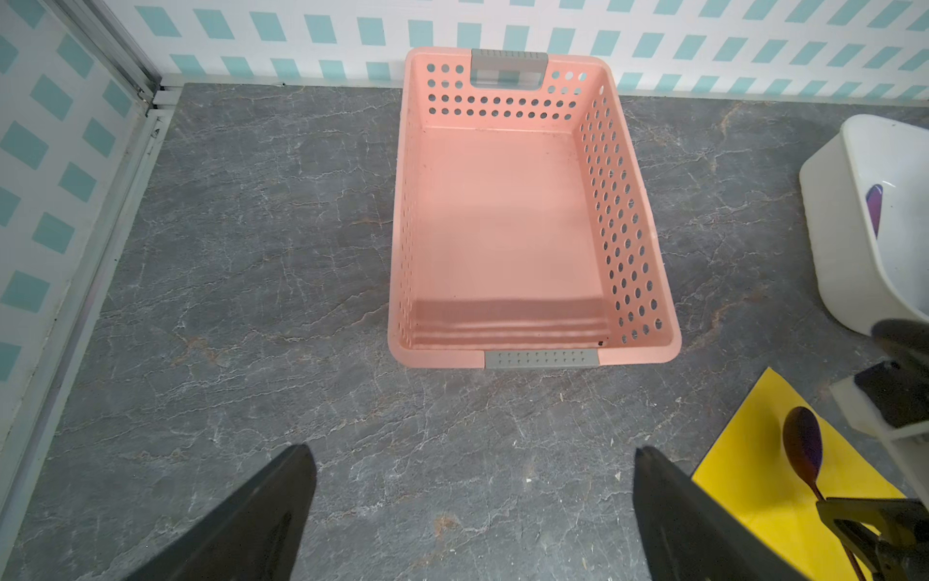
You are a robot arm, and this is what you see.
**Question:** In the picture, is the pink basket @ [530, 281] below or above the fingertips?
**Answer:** above

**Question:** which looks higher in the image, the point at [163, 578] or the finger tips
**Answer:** the finger tips

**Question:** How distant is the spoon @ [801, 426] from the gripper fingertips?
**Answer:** 33 cm

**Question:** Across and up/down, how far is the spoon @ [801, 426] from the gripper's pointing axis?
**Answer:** 28 cm to the right, then 13 cm down

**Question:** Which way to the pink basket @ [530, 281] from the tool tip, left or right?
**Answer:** right

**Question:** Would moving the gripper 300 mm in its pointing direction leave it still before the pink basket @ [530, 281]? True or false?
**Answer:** false

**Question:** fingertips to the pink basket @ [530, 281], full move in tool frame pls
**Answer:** 6 cm to the right, then 6 cm down, then 23 cm forward

